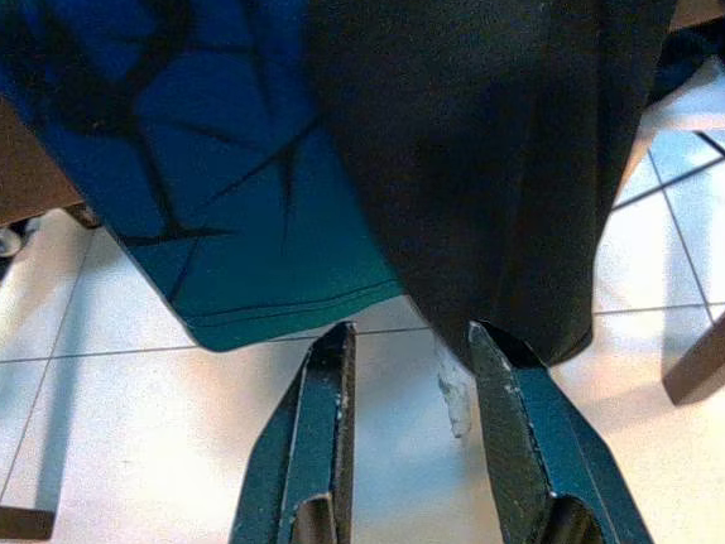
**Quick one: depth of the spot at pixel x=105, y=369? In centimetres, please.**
Approximately 92.9 centimetres.

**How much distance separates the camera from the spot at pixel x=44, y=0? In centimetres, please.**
10.2 centimetres.

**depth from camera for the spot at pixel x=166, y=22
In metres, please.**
Estimated at 0.109 metres.

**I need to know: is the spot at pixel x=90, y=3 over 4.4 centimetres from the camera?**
yes

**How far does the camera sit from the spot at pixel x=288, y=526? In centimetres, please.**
Around 6.5 centimetres.

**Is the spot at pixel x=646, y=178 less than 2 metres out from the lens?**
yes

